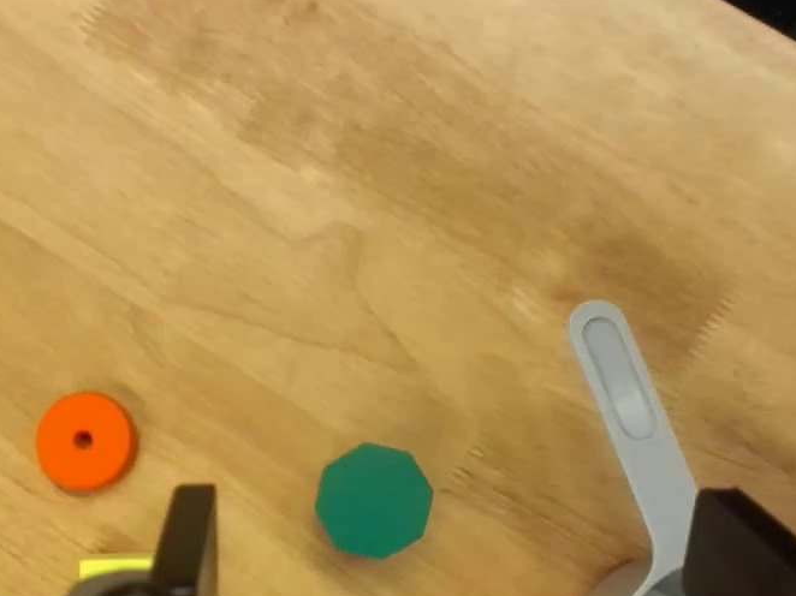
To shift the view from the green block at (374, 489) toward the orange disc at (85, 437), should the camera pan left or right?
left

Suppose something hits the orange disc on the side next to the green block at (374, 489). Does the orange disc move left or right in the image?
left

